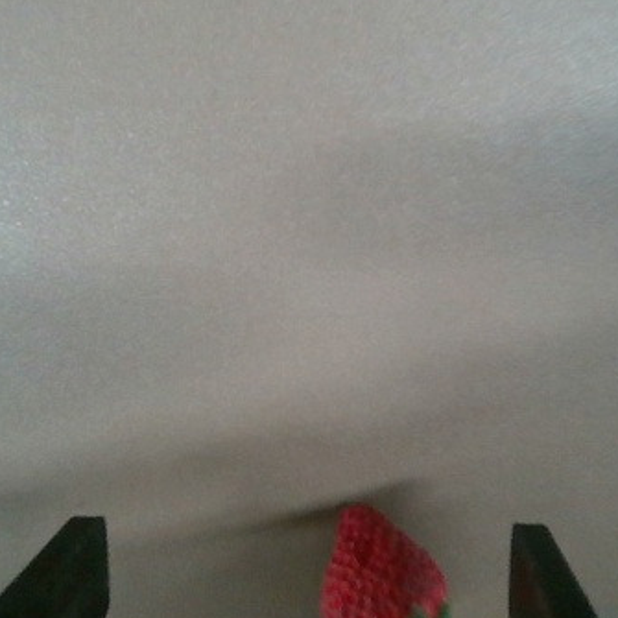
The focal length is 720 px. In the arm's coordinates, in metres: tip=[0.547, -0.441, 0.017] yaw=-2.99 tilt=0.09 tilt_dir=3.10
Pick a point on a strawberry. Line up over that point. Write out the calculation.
Strawberry: at (382, 596)
Going straight down, the gripper lands at: (307, 524)
Gap right in the image ≈ 0.017 m
Gap up in the image ≈ -0.008 m
Image right, in the arm's axes = (cos(yaw), sin(yaw)) = (cos(-2.99), sin(-2.99)) = (-0.989, -0.151)
Image up, in the arm's axes = (-sin(yaw), cos(yaw)) = (0.151, -0.989)
Move = gap right × image right + gap up × image up = 0.017 × (-0.989, -0.151) + (-0.008) × (0.151, -0.989) = (-0.018, 0.005) m
Goal = tip + move = (0.547, -0.441) + (-0.018, 0.005) = (0.529, -0.436) m
Distance to move = √((-0.018)² + 0.005²) = 0.019 m
Lined up to begin with (within 0.02 m)? 0.019 < 0.02, so yes
